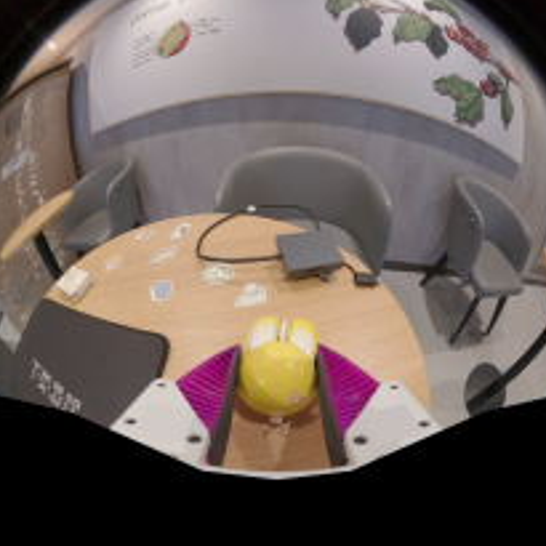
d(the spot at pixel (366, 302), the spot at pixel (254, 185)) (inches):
30.8
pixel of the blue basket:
no blue basket visible
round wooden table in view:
yes
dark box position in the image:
(310, 249)
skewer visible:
no
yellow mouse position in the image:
(278, 371)
